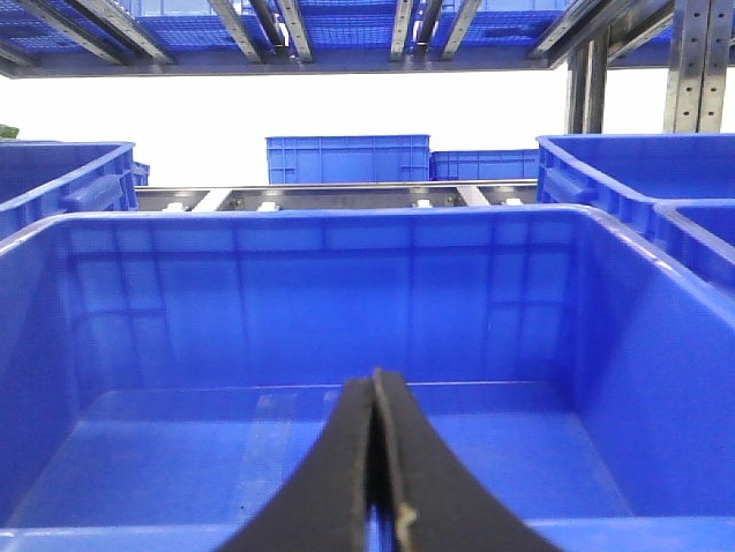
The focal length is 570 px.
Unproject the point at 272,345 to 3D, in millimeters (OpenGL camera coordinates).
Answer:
(-81, -59, -486)

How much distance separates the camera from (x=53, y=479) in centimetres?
40.4

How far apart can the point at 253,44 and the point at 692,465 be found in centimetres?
189.9

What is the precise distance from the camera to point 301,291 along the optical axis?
1.526 ft

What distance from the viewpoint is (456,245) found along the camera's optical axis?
45.4cm

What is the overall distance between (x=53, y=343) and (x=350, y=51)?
184.3 centimetres

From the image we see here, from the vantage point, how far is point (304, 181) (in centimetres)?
150.7

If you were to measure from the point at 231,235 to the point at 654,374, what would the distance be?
0.310 metres

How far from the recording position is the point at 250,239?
17.61 inches

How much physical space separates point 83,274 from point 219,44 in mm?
1726

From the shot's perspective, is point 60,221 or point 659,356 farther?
point 60,221

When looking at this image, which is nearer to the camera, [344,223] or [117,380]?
[344,223]

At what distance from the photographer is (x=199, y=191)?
112.1 centimetres

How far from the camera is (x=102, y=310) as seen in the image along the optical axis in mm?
468

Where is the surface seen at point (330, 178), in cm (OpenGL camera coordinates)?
(-9.8, 26.0, -150.5)

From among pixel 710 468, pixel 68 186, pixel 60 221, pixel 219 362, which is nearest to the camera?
pixel 710 468

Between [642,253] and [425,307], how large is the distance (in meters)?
0.174

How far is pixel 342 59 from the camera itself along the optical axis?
6.736 ft

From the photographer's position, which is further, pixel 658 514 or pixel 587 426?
pixel 587 426

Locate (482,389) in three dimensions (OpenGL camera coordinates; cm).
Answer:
(10.0, -9.9, -49.8)

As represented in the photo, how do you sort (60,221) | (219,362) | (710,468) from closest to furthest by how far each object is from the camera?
(710,468) → (60,221) → (219,362)

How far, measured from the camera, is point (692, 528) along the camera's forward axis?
15.8 cm

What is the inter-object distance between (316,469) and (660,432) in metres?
0.323
